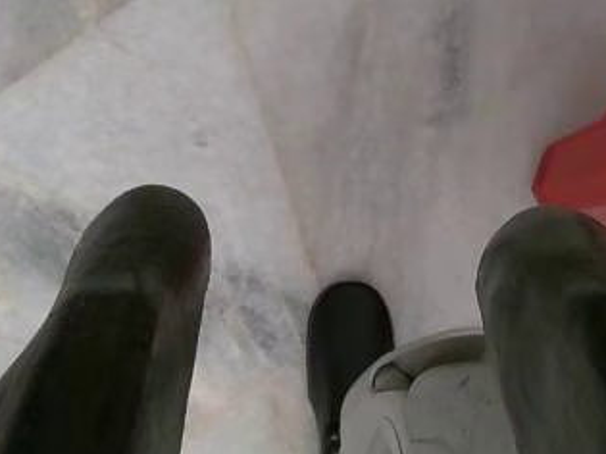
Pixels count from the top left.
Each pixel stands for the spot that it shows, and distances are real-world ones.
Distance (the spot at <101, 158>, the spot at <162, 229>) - 0.575 m
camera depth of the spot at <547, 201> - 0.627 m
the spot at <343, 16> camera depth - 0.649 m
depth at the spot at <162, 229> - 0.095 m
